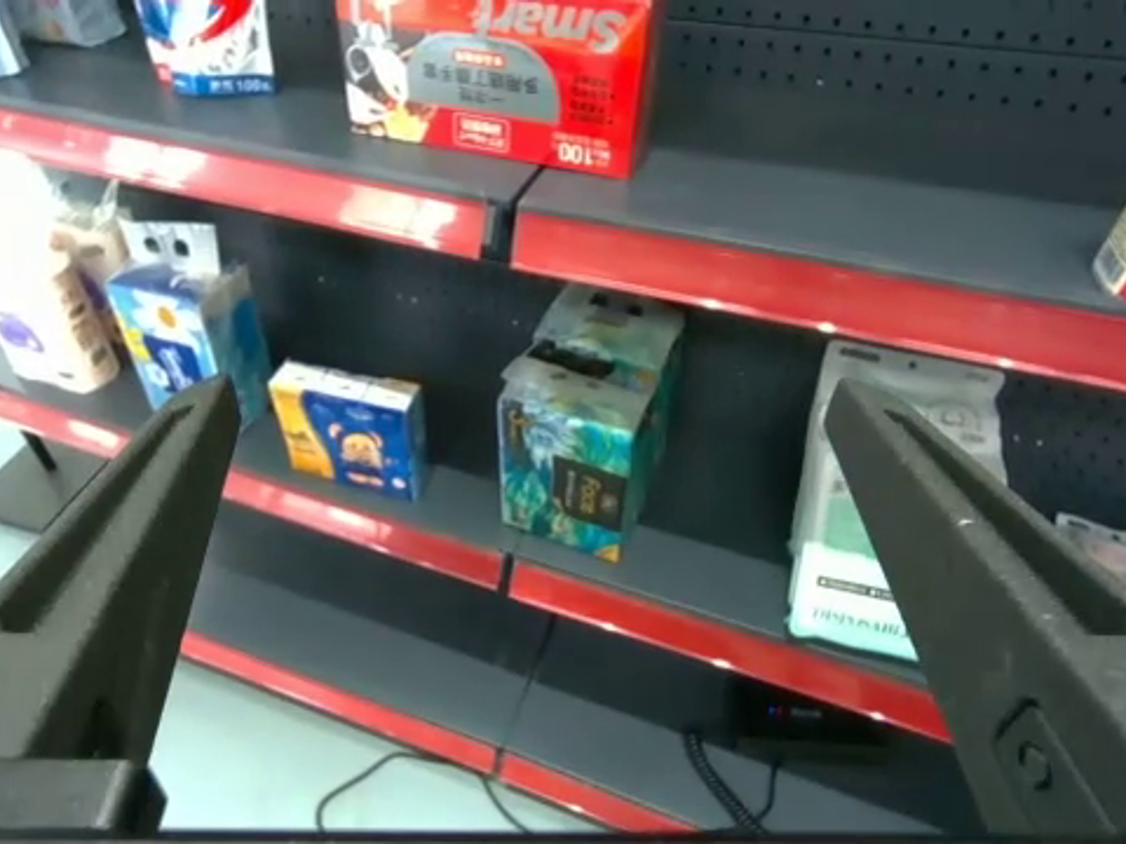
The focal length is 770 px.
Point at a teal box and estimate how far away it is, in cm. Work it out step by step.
Position in the image: (186, 312)
Endpoints: (135, 360), (262, 327)
Size in pixels = sqrt((262 - 135)^2 + (360 - 327)^2) = 131 px
Real size ≈ 14.9 cm
Distance from the camera = focal length * real size / size in pixels = 770 * 14.9 / 131 = 87.6 cm
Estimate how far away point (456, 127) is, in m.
0.59
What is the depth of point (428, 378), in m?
1.01
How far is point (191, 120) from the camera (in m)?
0.62
